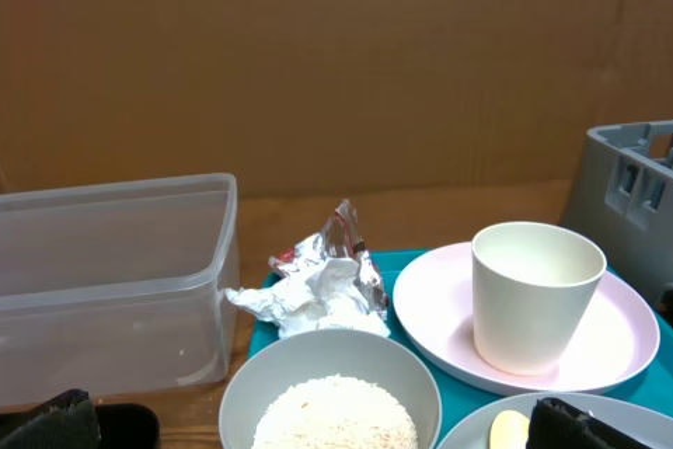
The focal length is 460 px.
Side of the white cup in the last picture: right.
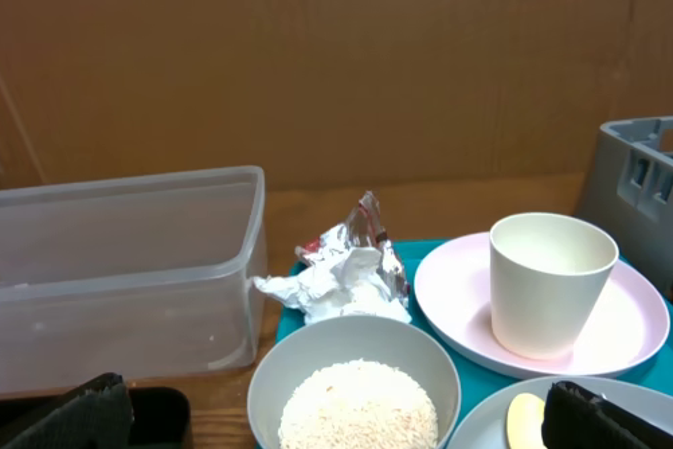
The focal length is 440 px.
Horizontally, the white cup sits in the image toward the right.
